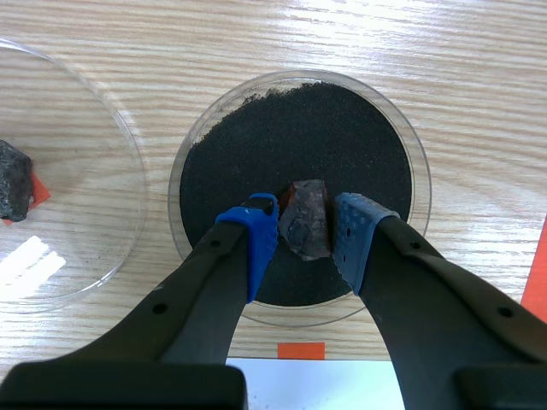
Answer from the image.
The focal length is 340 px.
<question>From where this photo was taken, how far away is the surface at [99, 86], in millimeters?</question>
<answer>About 114 millimeters</answer>
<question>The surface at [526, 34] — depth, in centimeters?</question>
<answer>About 11.8 centimeters</answer>
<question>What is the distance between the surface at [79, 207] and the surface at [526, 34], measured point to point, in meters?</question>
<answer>About 0.172 meters</answer>
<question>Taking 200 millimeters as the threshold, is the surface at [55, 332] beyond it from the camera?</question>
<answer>No</answer>
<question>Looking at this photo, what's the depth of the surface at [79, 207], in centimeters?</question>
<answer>About 12.3 centimeters</answer>
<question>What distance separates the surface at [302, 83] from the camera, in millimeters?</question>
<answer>About 117 millimeters</answer>
